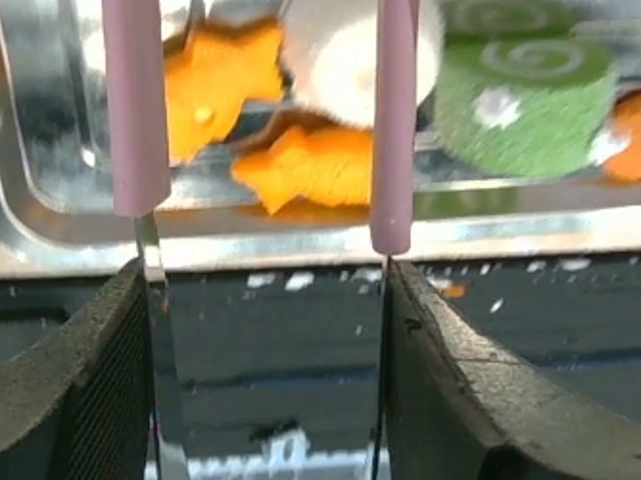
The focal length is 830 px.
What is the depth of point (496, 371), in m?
0.095
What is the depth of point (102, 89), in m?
0.299
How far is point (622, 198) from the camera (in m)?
0.349
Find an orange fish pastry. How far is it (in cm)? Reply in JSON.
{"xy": [309, 166], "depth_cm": 30.7}
